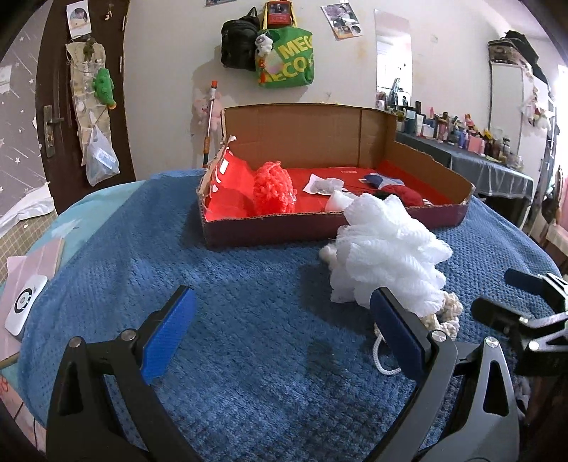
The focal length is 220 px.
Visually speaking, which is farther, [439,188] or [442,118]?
[442,118]

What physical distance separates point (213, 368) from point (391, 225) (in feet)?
0.495

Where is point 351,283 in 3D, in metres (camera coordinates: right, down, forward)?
(0.044, 0.036, 0.132)

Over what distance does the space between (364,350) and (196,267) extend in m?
0.163

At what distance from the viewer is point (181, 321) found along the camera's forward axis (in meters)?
0.090

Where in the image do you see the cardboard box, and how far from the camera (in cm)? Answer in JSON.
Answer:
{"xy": [320, 222], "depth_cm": 21.2}

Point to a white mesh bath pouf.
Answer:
(385, 252)

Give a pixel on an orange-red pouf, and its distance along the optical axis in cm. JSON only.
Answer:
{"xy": [273, 188], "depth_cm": 24.3}

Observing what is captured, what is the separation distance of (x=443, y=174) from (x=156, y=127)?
5.152 ft

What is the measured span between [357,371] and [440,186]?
0.321 metres

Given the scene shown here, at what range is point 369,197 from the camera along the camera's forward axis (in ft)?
0.495

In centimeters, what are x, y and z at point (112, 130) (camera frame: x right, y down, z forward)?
(-109.9, -62.0, 99.6)

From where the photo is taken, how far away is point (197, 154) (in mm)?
1336

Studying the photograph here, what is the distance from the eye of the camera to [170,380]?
0.101m

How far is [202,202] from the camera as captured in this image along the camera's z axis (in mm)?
194

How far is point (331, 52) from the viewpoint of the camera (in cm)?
102.2

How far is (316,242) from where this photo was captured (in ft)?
0.761

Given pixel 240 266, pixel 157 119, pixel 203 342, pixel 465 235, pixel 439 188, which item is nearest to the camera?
pixel 203 342

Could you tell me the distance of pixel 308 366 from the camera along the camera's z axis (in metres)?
0.118

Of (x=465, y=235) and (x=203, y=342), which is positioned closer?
(x=203, y=342)
